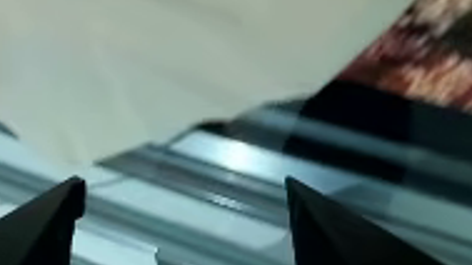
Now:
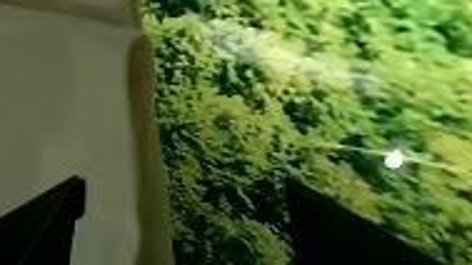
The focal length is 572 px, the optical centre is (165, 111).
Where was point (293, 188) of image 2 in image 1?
on the gripper
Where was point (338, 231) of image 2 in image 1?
on the gripper
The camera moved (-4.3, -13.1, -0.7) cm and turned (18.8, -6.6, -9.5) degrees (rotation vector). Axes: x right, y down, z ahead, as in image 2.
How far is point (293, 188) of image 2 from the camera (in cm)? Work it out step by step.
Match in image 1: it moves with the camera, so can't triangulate
Depth by eye ≈ 15.7 cm
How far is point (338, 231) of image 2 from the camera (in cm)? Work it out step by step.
Match in image 1: it moves with the camera, so can't triangulate
Depth by eye ≈ 12.8 cm
